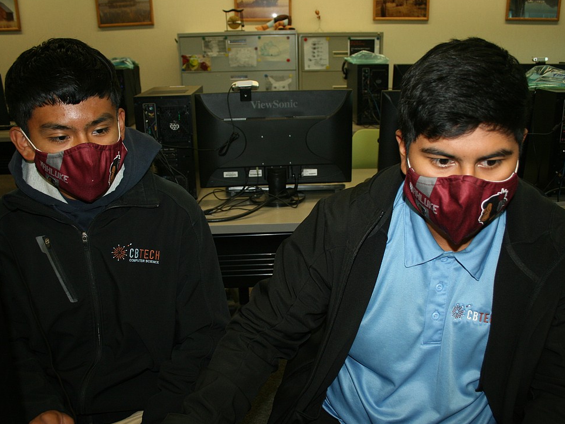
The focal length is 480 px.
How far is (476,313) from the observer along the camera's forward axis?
1.00 m

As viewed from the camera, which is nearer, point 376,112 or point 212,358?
point 212,358

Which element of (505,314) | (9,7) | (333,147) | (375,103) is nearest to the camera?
(505,314)

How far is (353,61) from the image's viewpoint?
13.7ft

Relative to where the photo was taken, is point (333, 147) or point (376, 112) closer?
point (333, 147)

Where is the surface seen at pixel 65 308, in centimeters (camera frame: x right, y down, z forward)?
(-55, 24, 122)

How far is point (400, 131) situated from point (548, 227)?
0.36m

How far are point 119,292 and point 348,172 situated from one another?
1.28 m

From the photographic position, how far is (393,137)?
2107 millimetres

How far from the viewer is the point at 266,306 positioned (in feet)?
3.48

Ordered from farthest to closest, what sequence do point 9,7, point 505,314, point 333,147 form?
point 9,7 → point 333,147 → point 505,314

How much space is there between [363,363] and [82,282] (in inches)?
28.5

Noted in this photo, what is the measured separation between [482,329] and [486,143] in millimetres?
390

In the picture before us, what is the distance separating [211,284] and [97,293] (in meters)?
0.28

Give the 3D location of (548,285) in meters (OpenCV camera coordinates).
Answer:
(0.52, 0.15, 0.93)

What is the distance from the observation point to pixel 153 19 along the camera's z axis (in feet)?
18.6

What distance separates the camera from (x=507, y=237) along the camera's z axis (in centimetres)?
100

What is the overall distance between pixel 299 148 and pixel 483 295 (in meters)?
1.28

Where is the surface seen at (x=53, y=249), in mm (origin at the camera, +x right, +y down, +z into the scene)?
(-575, 94, 1220)

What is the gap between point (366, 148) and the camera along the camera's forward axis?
3053 mm

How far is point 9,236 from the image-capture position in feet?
4.01

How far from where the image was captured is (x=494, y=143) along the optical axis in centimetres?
93

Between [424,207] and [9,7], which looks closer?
[424,207]
